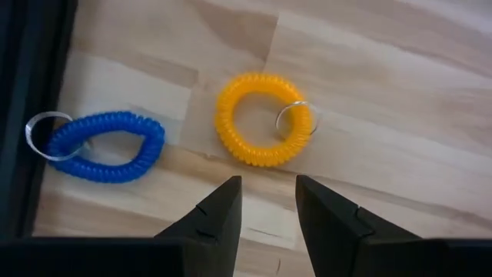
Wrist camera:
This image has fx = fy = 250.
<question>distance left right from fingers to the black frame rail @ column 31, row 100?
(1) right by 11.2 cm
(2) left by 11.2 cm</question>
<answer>2</answer>
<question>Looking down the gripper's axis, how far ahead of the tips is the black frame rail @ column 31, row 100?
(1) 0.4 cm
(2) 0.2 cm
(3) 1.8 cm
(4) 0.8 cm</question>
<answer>3</answer>
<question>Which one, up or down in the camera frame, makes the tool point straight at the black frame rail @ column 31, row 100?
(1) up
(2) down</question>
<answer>1</answer>
